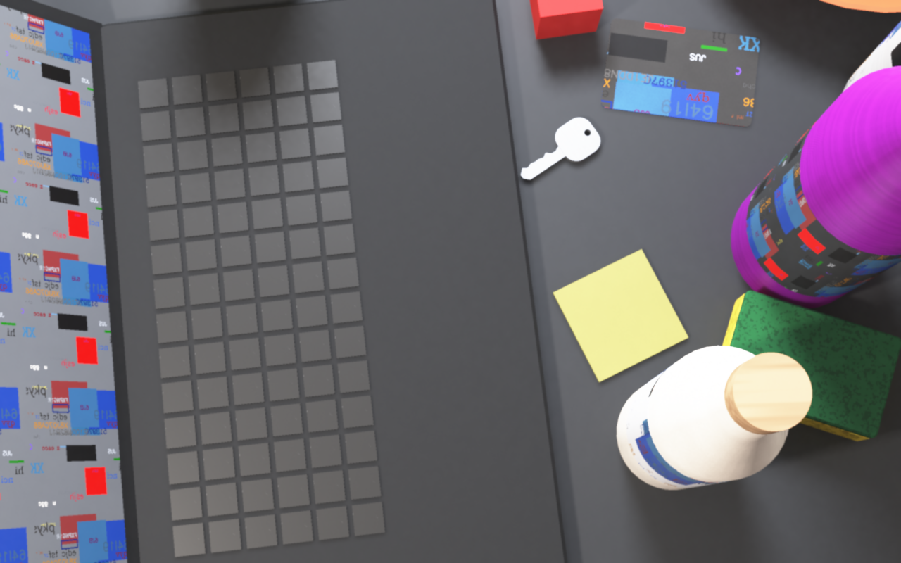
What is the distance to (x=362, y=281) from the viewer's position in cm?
74.7

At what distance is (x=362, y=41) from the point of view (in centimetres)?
77.2

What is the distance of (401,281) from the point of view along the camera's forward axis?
2.452 ft

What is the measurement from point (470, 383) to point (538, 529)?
8.5 cm

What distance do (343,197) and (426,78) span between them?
83 mm

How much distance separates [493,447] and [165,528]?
179 millimetres

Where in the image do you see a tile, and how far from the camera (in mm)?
(620, 315), 755 mm

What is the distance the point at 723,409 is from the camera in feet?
1.777

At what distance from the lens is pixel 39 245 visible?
702mm

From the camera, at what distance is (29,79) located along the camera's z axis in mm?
719

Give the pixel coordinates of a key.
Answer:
(566, 147)

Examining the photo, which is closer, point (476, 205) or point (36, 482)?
point (36, 482)

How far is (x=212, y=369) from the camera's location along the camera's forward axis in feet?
2.419

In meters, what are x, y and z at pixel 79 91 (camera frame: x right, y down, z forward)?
(-0.203, -0.104, 0.748)

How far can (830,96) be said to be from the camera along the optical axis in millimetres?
781

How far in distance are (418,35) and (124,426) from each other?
27.0 centimetres

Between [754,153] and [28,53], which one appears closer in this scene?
[28,53]

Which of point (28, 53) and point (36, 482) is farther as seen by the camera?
point (28, 53)

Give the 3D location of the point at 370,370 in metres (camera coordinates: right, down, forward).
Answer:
(-0.043, 0.048, 0.739)
